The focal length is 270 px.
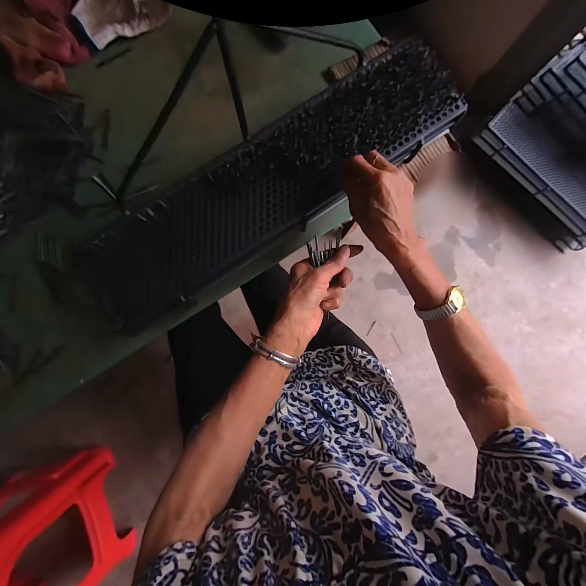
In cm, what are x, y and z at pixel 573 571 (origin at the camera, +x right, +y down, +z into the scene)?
(15.7, 15.6, 15.0)

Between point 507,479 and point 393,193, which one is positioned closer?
point 507,479

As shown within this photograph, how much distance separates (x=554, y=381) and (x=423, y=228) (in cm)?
80.8

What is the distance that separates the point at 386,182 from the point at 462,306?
176 millimetres

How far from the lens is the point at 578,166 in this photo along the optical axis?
40.28 inches

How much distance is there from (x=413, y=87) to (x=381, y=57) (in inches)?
3.01

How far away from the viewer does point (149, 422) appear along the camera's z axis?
1.050m

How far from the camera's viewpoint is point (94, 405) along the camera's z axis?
97.2cm

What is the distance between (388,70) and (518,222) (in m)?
1.052

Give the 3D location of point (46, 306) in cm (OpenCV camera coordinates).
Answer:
(-38.8, 2.2, 42.9)

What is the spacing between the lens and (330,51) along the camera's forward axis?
0.487 meters

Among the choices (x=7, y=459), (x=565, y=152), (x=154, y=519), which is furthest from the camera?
(x=565, y=152)

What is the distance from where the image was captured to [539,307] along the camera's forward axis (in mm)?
1108

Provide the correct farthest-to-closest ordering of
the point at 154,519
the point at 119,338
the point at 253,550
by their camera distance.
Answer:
the point at 119,338
the point at 154,519
the point at 253,550

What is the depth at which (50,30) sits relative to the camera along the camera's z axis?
1.461 ft

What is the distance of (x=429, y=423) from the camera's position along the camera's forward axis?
1.028m

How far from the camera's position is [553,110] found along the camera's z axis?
97.9 centimetres

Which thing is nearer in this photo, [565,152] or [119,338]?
[119,338]

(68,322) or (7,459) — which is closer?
(68,322)

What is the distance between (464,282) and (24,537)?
1.490 meters

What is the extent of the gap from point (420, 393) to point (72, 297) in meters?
1.115

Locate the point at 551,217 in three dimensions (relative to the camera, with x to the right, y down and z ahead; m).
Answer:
(1.000, -0.292, 1.045)

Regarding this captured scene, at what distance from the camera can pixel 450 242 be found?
110.6 centimetres
